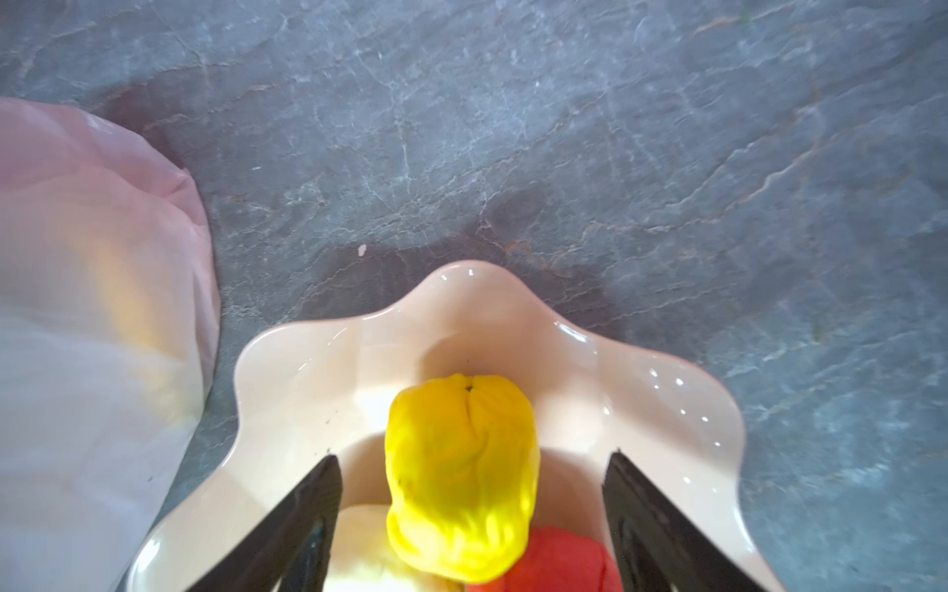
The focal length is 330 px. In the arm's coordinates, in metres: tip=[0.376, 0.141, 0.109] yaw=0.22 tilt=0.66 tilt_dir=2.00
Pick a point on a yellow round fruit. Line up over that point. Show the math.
Yellow round fruit: at (462, 449)
Where the gripper would land: (474, 456)
Gap right in the image: about -0.005 m
Gap up in the image: about 0.002 m
Image right, in the arm's axes = (cos(yaw), sin(yaw)) = (cos(0.22), sin(0.22)) = (0.976, 0.218)
Image up, in the arm's axes = (-sin(yaw), cos(yaw)) = (-0.218, 0.976)
Move = gap right * image right + gap up * image up = -0.005 * (0.976, 0.218) + 0.002 * (-0.218, 0.976) = (-0.005, 0.001) m
Goal = tip + move = (0.376, 0.141) + (-0.005, 0.001) = (0.371, 0.142) m
Length of the move = sqrt((-0.005)^2 + 0.001^2) = 0.005 m
Already lined up (within 0.02 m)? 0.005 < 0.02, so yes
